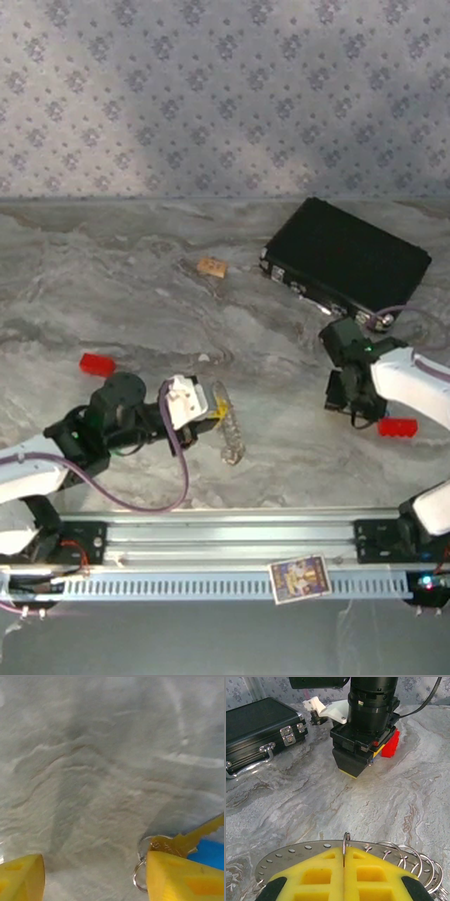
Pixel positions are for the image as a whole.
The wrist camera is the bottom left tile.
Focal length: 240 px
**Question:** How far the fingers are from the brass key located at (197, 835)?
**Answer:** 0.041 meters.

